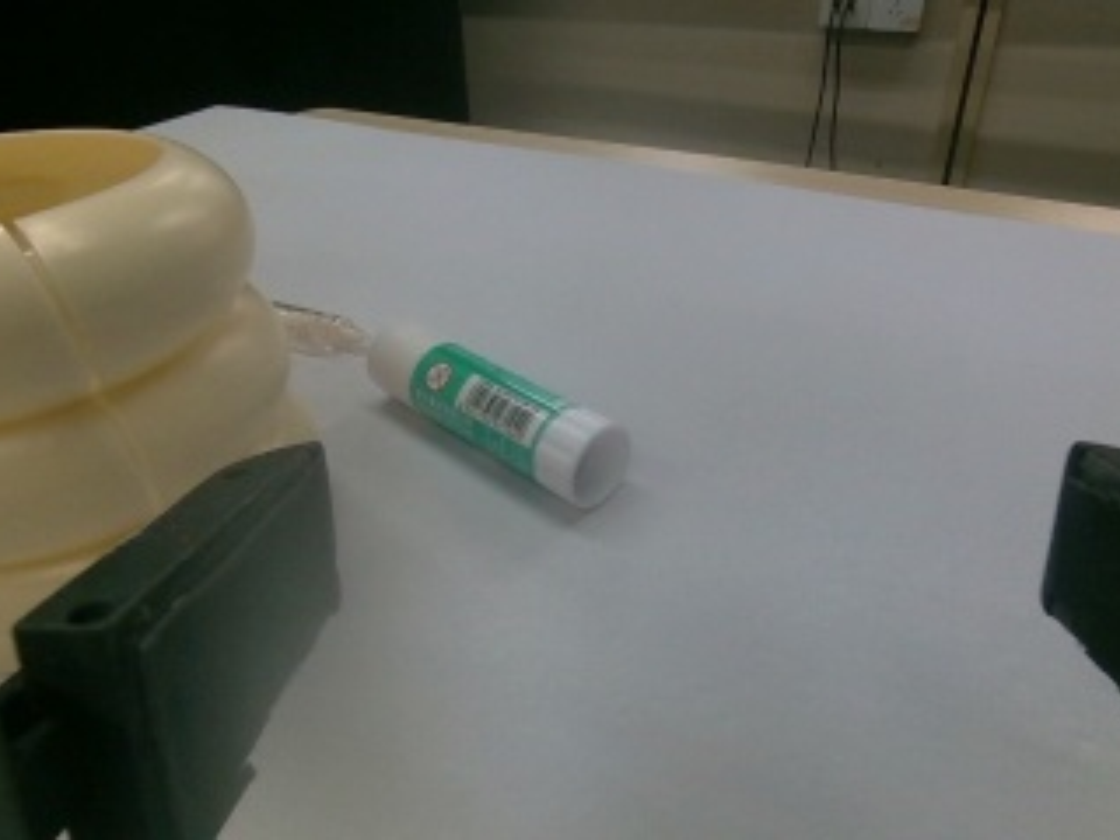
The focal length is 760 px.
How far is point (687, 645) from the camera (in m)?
0.174
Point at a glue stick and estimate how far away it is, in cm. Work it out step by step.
Position in the image: (540, 432)
Endpoints: (476, 443), (515, 376)
Size in the image = √((515 − 476)² + (443 − 376)²) = 78 px
Real size ≈ 2.2 cm
Depth = focal length × real size ÷ size in the image = 760 × 2.2 ÷ 78 = 21.4 cm
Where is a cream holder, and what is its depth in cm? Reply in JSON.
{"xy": [85, 358], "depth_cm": 13.8}
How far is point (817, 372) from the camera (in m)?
0.266
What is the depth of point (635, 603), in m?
0.185
